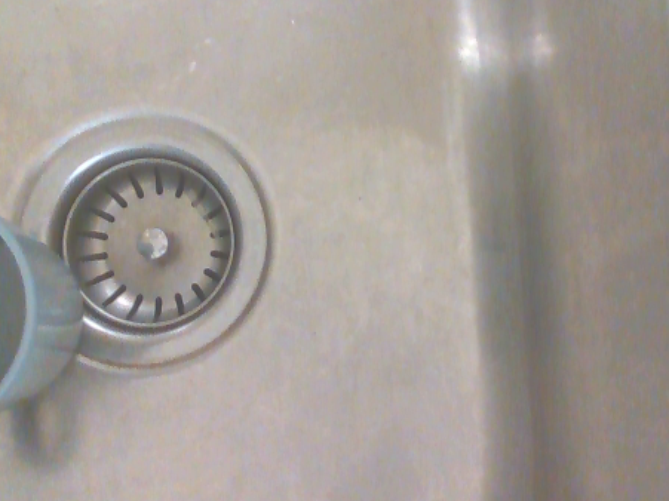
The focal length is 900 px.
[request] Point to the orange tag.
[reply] I can't see the orange tag here.
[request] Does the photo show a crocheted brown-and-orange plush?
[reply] No
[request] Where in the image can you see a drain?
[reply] <152, 243>
